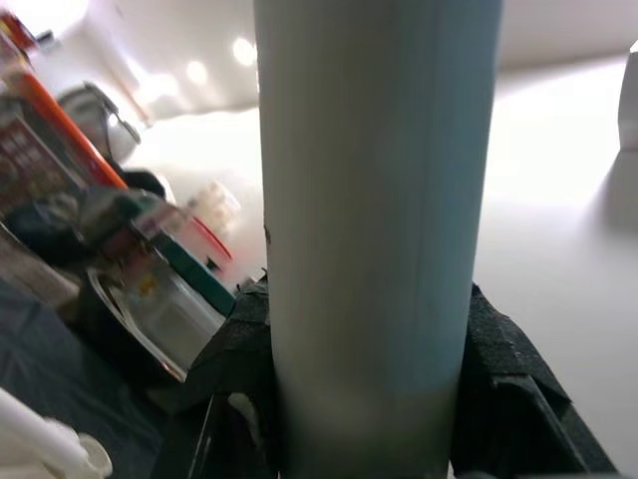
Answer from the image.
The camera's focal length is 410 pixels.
how much behind the point at (168, 339) is the point at (102, 182)
Tell me briefly.
About 167 mm.
Looking at this photo, what's the depth of the point at (472, 325)? Tell me briefly.
The point at (472, 325) sits about 68 mm away.
Okay, the point at (333, 165) versus the point at (587, 215): which one's closer to the camera? Tell me briefly.
I'd say the point at (333, 165).
